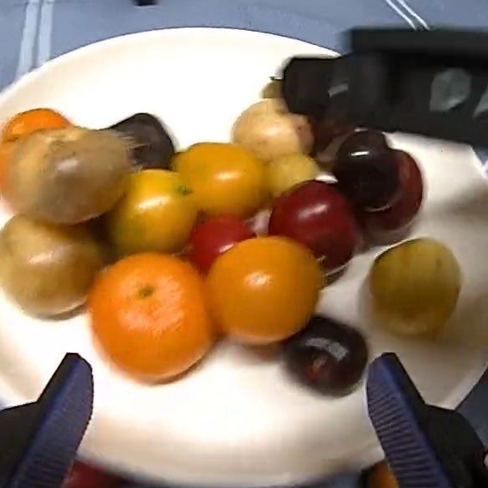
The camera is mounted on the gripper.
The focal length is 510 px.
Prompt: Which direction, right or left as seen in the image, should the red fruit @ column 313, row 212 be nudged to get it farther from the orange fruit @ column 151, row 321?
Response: Right.

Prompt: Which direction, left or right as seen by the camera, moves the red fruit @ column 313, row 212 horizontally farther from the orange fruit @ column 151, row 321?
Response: Right.

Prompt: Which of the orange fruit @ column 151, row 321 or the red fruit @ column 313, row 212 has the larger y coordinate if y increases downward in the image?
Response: The orange fruit.

